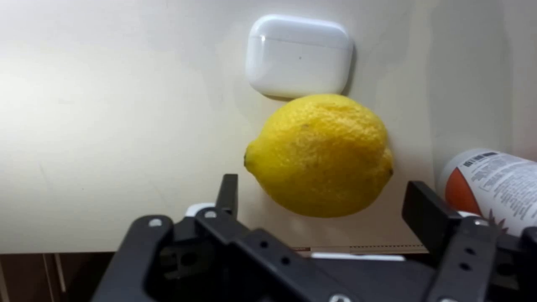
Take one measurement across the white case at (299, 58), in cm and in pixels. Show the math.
Real size ~ 6.2 cm
Opposite edges: (247, 52), (352, 65)
Apparent size = sqrt((352 - 247)**2 + (65 - 52)**2) = 106 px
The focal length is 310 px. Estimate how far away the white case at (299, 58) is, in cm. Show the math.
Depth = focal length * real size / apparent size = 310 * 6.2 / 106 = 18.1 cm
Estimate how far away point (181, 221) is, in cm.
11.8
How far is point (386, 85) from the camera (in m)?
0.19
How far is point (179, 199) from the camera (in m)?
0.21
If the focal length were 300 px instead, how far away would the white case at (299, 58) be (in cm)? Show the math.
Depth = focal length * real size / apparent size = 300 * 6.2 / 106 = 17.5 cm
